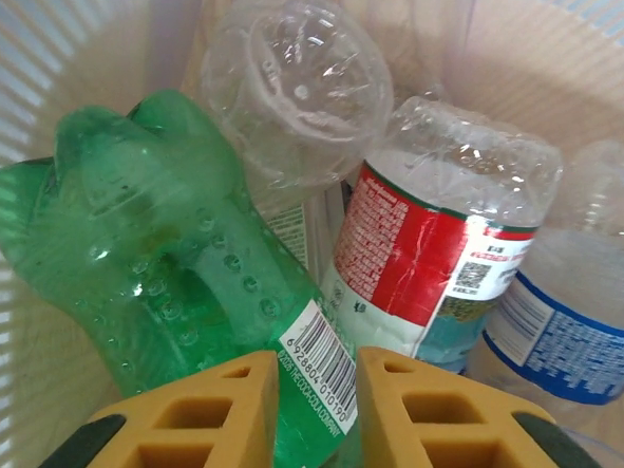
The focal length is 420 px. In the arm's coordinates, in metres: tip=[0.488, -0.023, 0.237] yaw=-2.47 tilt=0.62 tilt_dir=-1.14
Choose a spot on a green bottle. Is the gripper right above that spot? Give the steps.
Green bottle: pixel (134, 229)
Where the gripper would land: (313, 364)
Error right in the picture ≈ -0.041 m
Error up in the picture ≈ 0.031 m
Picture right, in the arm's axes = (cos(yaw), sin(yaw)) = (cos(-2.47), sin(-2.47)) = (-0.783, -0.622)
Picture up, in the arm's axes = (-sin(yaw), cos(yaw)) = (0.622, -0.783)
Move = error right × picture right + error up × picture up = -0.041 × (-0.783, -0.622) + 0.031 × (0.622, -0.783) = (0.051, 0.001) m
Target = tip + move = (0.488, -0.023) + (0.051, 0.001) = (0.539, -0.022) m
Distance to move = √(0.051² + 0.001²) = 0.051 m
Lined up (within 0.02 m)? 0.051 ≥ 0.02, so no
